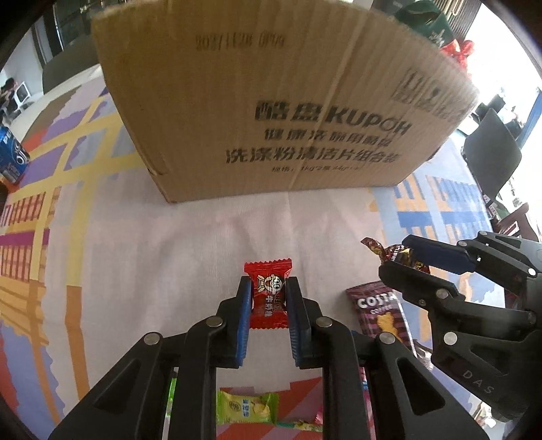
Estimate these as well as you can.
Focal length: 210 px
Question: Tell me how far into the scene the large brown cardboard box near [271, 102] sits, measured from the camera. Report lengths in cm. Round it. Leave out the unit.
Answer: 8

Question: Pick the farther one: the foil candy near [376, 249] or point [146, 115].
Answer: foil candy near [376, 249]

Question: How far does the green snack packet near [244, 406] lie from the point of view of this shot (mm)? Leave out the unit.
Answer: 99

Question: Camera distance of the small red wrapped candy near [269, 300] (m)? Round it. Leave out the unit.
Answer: 0.11

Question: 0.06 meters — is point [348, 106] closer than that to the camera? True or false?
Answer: false

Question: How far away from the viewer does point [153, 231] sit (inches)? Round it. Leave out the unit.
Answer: 6

